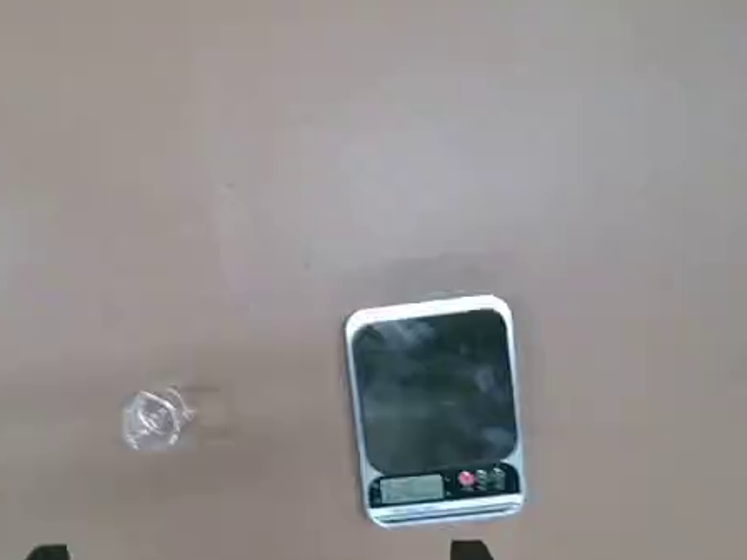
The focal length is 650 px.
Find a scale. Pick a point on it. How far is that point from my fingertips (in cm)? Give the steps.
Where the fingertips would meet: pixel (266, 545), depth ≈ 15.6 cm
Scale: pixel (431, 365), depth ≈ 57.6 cm
Ahead = object depth − fingertip depth = 57.6 − 15.6 = 42.0 cm
Right of the fingertips ≈ 12.3 cm
Down from the fingertips ≈ -1.3 cm
Straight-line distance = √(ahead² + right² + down²) = √(42.0² + 12.3² + (-1.3)²) = 43.8 cm
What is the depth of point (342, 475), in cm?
61.4
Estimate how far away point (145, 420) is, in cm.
61.0
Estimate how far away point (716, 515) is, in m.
0.606
